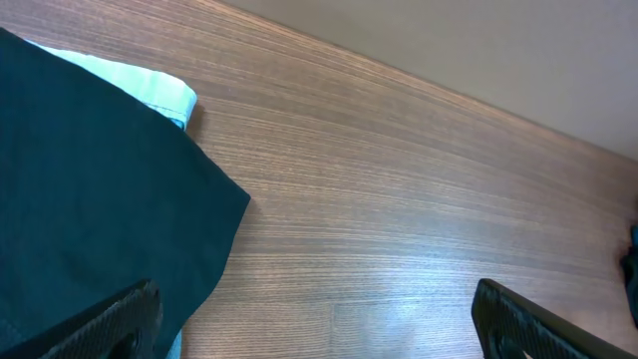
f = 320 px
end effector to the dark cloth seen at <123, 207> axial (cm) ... 8.0
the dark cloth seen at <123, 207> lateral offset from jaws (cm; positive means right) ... -10.6
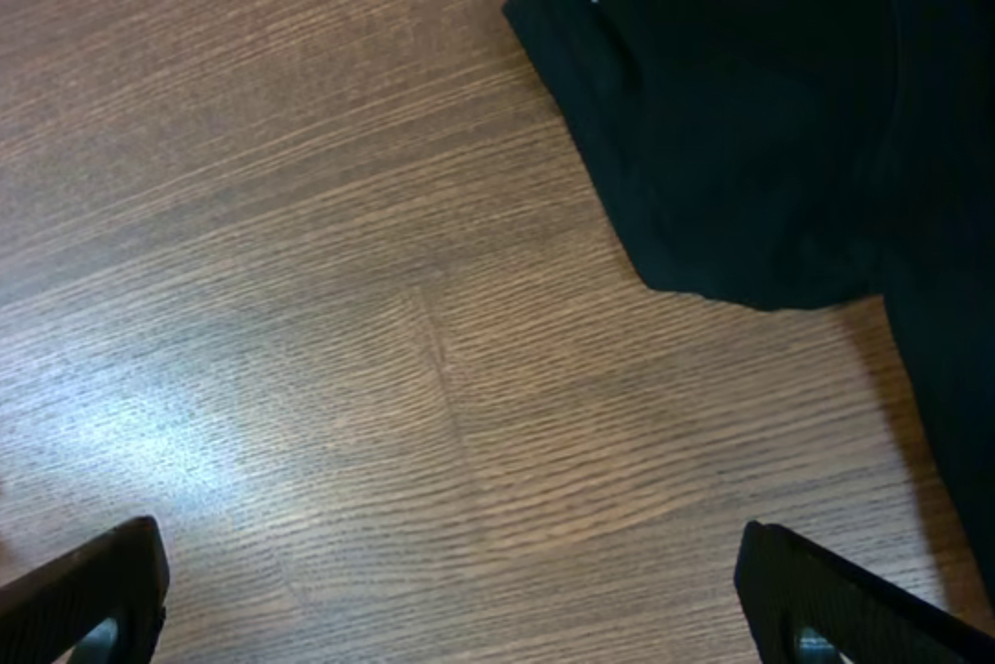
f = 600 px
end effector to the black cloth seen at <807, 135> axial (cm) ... 12.0
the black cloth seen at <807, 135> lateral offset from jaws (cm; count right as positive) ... 10.5
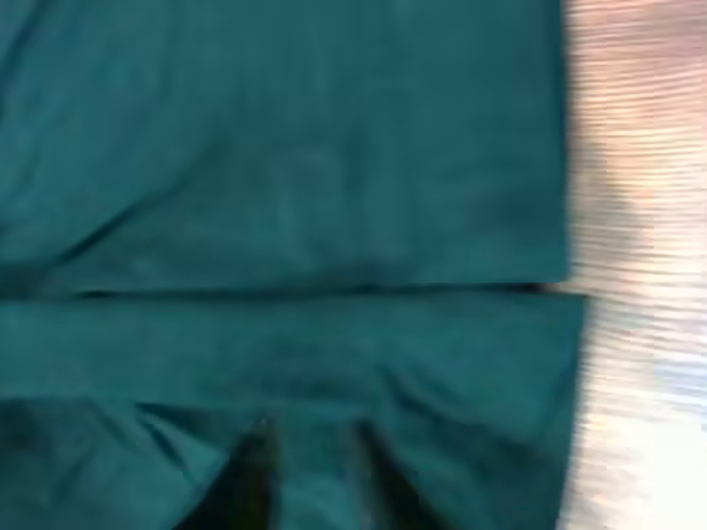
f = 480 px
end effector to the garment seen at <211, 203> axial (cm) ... 14.5
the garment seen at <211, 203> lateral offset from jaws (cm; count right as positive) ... -5.2
